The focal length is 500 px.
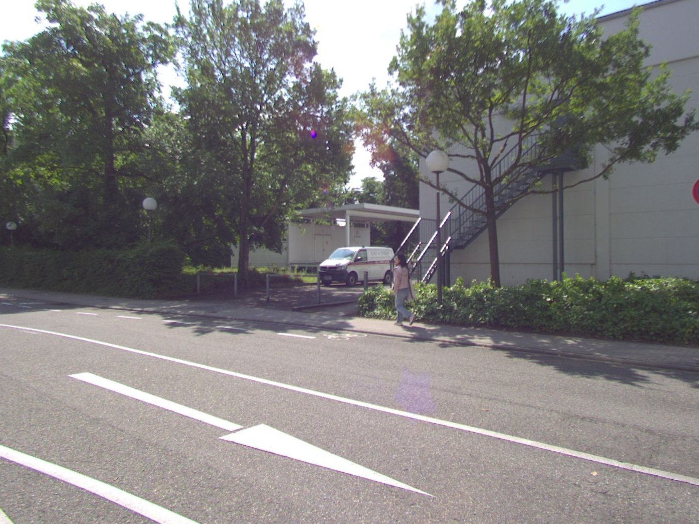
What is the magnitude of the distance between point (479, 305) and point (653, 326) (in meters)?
3.38

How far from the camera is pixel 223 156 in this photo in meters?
20.3

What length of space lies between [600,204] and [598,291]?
673 cm

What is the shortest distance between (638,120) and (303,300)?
37.3 feet

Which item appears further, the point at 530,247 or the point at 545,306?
the point at 530,247

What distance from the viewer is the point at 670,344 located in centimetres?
860

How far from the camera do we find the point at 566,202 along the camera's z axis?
52.7ft

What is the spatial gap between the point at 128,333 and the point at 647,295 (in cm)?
1016

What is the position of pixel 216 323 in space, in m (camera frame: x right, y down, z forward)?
(-3.36, 1.51, 12.63)

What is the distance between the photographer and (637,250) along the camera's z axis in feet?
50.1

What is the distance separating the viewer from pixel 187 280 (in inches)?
884

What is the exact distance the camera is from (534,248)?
17.0m

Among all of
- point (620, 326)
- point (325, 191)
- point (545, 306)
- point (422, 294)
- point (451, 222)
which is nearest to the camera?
point (620, 326)

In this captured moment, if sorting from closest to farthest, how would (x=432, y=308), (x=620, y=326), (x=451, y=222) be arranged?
(x=620, y=326)
(x=432, y=308)
(x=451, y=222)

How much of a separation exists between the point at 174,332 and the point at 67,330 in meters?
2.47

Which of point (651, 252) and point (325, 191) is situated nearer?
point (651, 252)

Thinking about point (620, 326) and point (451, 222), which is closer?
point (620, 326)

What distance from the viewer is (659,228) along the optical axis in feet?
49.0

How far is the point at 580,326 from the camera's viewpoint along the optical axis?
379 inches

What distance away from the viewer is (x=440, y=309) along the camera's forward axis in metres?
11.7

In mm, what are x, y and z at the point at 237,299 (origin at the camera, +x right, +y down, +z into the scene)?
(-4094, 1322, 18169)

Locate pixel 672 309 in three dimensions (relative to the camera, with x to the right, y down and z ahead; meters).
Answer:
(5.66, 0.80, 9.03)

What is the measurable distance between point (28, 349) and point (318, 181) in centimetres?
1422
